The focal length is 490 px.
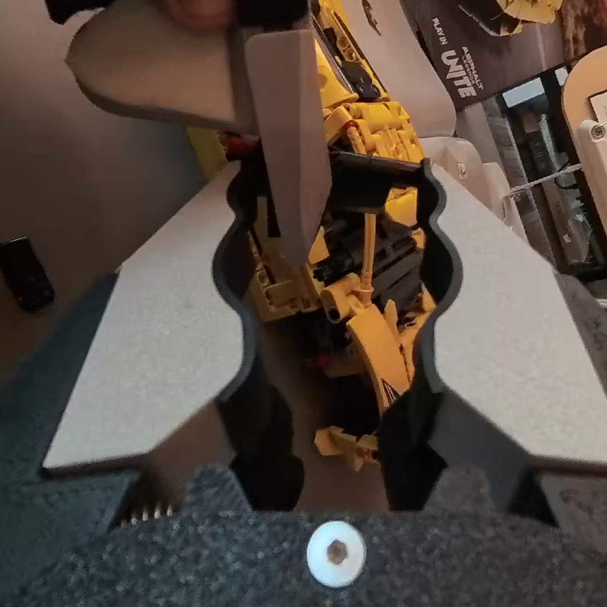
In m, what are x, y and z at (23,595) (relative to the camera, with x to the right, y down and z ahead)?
(-0.026, 0.027, 0.055)

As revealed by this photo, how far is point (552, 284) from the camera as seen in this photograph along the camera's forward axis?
8.6 centimetres

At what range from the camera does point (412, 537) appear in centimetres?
5.5

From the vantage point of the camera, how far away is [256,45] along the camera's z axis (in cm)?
9.8

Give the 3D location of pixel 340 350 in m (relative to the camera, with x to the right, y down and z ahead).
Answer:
(0.019, 0.019, 0.234)

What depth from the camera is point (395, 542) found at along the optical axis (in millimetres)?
55

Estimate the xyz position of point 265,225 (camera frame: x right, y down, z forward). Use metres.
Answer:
(-0.015, -0.037, 0.216)

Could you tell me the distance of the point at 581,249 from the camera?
11.616ft

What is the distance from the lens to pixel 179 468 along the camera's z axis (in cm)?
7.1

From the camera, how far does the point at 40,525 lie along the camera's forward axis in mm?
64

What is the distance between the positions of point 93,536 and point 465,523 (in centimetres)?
4.1

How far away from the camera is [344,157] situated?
132 millimetres

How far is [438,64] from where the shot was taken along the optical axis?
1.605ft
